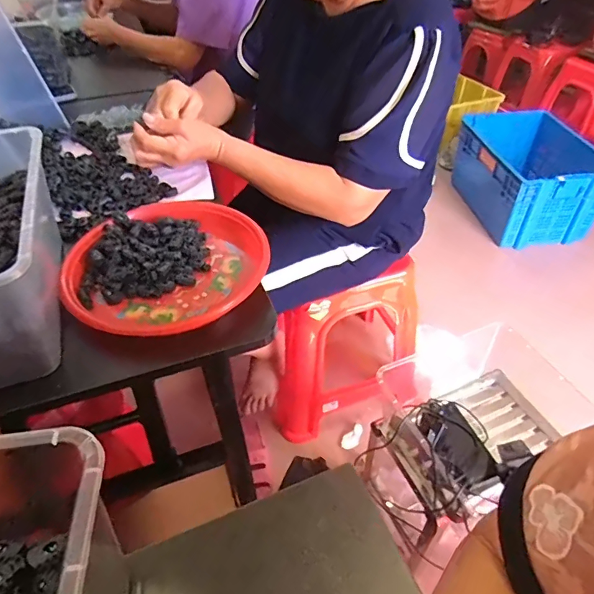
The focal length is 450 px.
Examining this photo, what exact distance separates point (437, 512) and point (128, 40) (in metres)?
1.261

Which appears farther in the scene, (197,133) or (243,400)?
(243,400)

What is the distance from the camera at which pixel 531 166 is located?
215.7 cm

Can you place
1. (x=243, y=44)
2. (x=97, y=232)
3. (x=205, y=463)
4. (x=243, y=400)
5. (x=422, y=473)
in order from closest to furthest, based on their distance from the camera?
(x=97, y=232), (x=205, y=463), (x=422, y=473), (x=243, y=44), (x=243, y=400)

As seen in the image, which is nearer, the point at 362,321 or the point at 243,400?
the point at 243,400

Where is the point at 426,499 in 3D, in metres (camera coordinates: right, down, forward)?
(0.231, 0.361, 0.806)

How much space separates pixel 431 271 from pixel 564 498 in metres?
1.946

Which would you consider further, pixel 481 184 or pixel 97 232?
pixel 481 184

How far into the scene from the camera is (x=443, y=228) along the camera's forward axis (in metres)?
1.987

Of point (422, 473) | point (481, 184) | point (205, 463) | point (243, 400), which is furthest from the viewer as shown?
point (481, 184)

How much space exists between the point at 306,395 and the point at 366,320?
1.473 feet

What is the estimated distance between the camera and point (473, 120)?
204.6 cm

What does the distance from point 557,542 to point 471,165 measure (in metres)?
2.010

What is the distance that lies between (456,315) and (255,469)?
1426mm

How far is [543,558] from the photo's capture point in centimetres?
24.7

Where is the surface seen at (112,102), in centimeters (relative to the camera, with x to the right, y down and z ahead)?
(-40.9, -43.1, 99.9)

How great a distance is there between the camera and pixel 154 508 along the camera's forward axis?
3.092 feet

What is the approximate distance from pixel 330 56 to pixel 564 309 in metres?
1.731

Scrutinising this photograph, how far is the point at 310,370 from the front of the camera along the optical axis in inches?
48.60

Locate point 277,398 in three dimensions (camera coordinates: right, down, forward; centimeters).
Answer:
(-5.3, 27.6, 122.6)

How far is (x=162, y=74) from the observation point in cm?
117.7

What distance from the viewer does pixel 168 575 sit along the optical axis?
326 millimetres

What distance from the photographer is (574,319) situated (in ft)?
6.654
